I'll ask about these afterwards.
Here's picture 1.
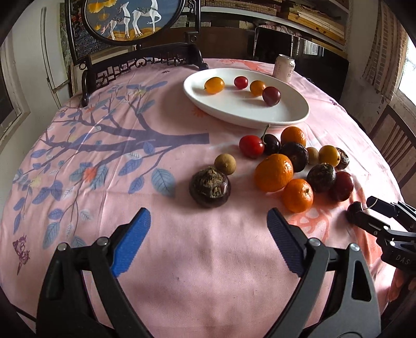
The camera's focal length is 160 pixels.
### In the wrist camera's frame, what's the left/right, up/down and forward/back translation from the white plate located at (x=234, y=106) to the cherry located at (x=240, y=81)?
2.3 cm to the right, 7.6 cm up, 3.6 cm forward.

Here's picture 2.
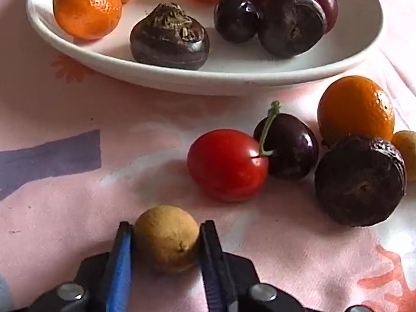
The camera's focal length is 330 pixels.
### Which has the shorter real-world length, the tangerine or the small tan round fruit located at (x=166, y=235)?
The small tan round fruit.

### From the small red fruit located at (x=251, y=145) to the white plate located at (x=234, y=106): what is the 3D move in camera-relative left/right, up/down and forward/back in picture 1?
0.5 cm to the left, 8.6 cm up, 8.8 cm forward.

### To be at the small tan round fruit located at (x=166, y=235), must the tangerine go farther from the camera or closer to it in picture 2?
Closer.

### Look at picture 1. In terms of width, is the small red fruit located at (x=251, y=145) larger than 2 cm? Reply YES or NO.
YES.

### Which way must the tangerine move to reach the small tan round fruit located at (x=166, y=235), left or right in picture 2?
Right.

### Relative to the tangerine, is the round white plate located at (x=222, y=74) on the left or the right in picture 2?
Right.

